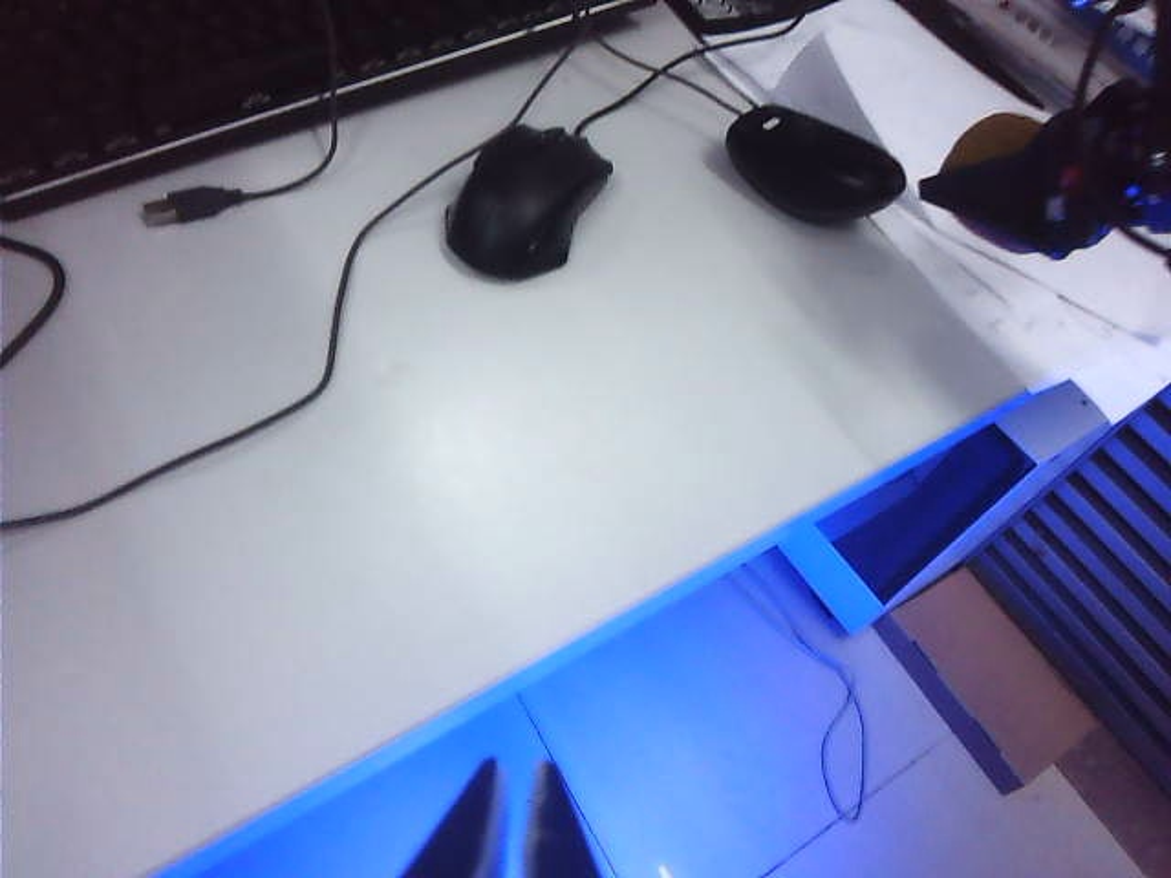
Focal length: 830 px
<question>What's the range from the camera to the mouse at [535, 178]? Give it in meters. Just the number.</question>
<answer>0.418</answer>
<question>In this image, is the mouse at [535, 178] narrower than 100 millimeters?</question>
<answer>Yep</answer>
